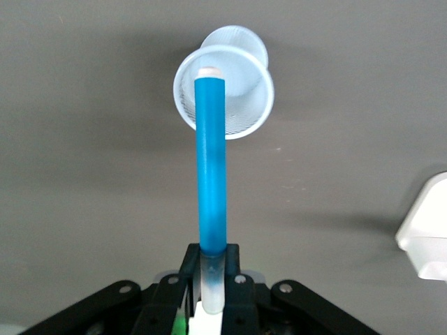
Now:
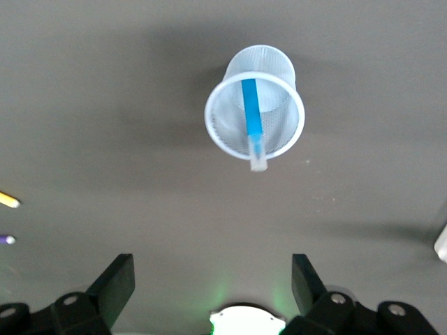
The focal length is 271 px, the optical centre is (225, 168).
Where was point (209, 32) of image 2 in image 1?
[182, 9]
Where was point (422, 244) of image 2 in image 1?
[385, 235]
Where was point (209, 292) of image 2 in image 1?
hidden
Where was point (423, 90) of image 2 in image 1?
[388, 81]
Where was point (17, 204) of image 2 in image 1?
out of view
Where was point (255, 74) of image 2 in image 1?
[223, 47]
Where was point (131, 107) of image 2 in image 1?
[100, 85]
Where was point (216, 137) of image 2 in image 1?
[184, 113]
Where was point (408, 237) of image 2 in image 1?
[372, 228]
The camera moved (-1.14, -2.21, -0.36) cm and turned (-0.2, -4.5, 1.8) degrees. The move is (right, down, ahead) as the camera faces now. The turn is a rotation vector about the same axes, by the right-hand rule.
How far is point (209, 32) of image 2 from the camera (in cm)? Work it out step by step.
In image 1: (182, 9)
Lens distortion: small
Without the rotation = (182, 9) rotated by (0.2, 4.5, -1.8) degrees = (199, 10)
Shift in y = 10 - 32 = -22 px
Pixels from centre = 10 - 168 = -158 px
Depth = (focal length · move down - pixels from centre · move ahead) / shift = (271 · (-2.21) - (-158) · (-0.36)) / (-22) = (-598.91 - 56.88) / (-22) = -655.79 / (-22) = 29.8 cm
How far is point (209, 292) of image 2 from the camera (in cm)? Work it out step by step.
In image 1: hidden, so can't triangulate
Depth ≈ 64.8 cm
